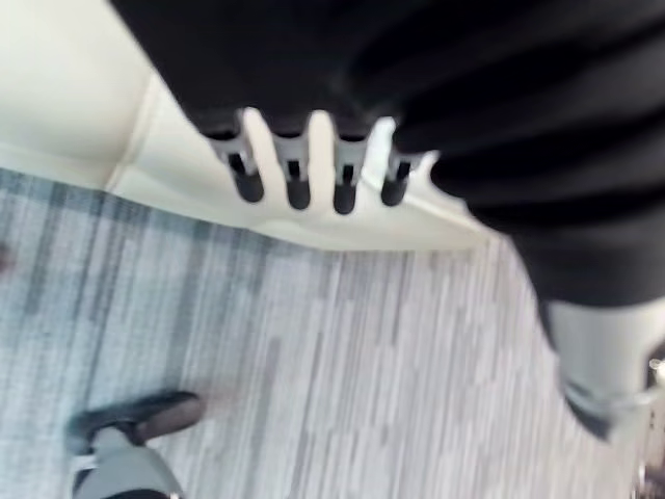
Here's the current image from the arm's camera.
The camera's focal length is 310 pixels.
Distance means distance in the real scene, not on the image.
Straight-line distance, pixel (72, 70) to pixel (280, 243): 503 mm.
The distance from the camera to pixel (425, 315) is 964 mm.
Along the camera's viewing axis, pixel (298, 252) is 695 mm out.
